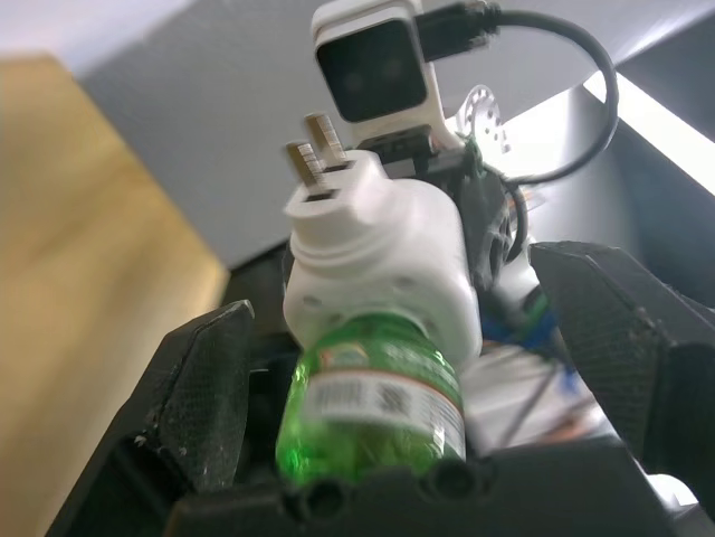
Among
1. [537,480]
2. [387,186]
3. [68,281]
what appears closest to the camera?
[537,480]

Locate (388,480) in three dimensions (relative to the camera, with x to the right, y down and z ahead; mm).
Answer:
(4, 28, 58)

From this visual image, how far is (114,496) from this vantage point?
6.4cm

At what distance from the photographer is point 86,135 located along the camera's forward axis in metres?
0.375

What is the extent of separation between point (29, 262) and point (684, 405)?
13.06 inches

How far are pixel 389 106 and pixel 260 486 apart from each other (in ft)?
0.568

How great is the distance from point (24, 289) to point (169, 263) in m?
0.160

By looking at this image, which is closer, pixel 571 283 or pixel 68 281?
pixel 571 283

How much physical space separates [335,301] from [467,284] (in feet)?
0.106

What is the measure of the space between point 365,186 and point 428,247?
0.068ft

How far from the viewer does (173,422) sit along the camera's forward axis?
6.8 centimetres

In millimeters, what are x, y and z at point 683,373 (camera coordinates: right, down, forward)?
(50, 16, 66)

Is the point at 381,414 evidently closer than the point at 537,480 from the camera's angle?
No

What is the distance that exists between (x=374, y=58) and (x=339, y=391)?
0.479ft

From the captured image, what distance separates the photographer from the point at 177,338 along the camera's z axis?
8.6 cm

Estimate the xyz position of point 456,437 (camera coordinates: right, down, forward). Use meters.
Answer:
(0.020, 0.034, 0.087)

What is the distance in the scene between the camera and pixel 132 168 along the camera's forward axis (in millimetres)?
422

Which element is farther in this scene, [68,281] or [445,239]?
[68,281]

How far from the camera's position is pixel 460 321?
10.4cm

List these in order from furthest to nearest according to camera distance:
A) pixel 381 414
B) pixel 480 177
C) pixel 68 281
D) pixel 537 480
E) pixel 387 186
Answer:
1. pixel 68 281
2. pixel 480 177
3. pixel 387 186
4. pixel 381 414
5. pixel 537 480

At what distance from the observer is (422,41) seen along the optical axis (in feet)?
0.577

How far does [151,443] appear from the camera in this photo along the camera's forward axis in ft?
0.214

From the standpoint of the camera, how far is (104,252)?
343mm
